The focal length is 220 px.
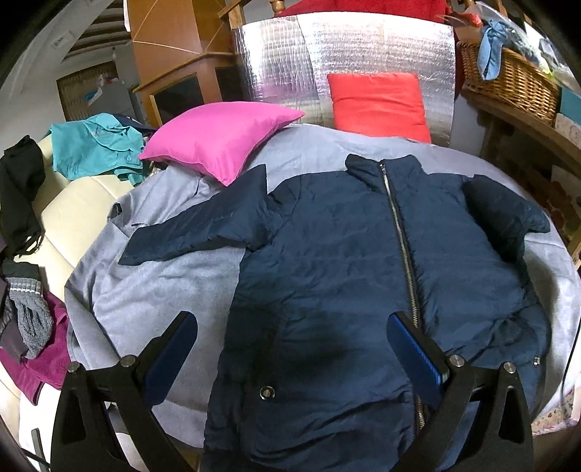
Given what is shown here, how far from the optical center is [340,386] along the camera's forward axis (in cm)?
18.4

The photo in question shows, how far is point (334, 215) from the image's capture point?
0.380 m

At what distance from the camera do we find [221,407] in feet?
0.619

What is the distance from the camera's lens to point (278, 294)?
27.7 centimetres

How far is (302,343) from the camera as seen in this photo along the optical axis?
0.225m

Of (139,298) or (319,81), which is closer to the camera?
(139,298)

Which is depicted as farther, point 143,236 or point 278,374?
point 143,236

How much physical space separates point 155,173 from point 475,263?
852mm

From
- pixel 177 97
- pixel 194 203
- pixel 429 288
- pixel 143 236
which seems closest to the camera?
pixel 429 288

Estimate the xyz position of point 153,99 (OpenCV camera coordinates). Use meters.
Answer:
(-0.651, -0.714, 0.734)

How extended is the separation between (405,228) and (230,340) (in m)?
0.303

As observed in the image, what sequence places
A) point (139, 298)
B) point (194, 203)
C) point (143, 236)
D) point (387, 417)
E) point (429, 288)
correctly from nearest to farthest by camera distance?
1. point (387, 417)
2. point (429, 288)
3. point (139, 298)
4. point (143, 236)
5. point (194, 203)

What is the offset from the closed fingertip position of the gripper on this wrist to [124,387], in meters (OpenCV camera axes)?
(-0.055, 0.011, -0.083)

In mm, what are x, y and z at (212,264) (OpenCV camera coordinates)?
(-130, 25, 356)

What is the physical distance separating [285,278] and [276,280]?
1.3cm

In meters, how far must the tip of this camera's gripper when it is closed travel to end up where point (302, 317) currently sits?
0.126

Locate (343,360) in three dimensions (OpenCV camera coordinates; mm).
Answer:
(54, 114, 204)

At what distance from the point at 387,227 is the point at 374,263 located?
8.7 cm

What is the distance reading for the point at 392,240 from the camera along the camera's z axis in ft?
1.044

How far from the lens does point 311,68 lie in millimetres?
752

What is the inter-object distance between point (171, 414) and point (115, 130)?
0.918 metres

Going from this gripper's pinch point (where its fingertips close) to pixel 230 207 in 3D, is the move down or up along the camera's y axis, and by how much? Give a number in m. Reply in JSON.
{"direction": "up", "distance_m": 0.100}

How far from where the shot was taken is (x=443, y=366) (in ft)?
0.197

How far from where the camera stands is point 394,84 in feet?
2.186

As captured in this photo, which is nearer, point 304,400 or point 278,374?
point 304,400

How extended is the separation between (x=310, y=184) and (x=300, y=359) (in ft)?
1.106

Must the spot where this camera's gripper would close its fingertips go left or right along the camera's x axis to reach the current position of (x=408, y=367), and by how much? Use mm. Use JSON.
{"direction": "right", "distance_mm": 54}
